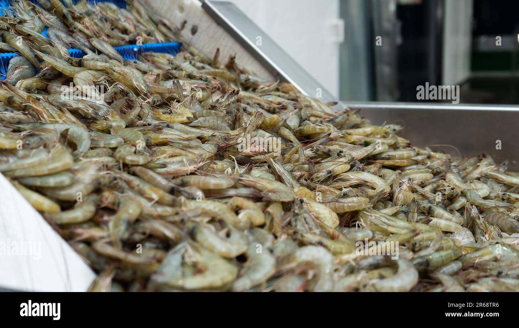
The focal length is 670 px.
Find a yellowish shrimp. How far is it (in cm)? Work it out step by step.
Location: (188, 277)
Endpoints: (160, 267), (237, 271)
Span in the image = √((237 - 160)² + (271 - 267)²) = 77 px
True span ≈ 9.5 cm
Depth = focal length × true span / span in the image = 670 × 9.5 / 77 = 82.7 cm
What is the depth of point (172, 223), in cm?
86.8
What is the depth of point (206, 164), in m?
0.962
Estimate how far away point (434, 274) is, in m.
0.899
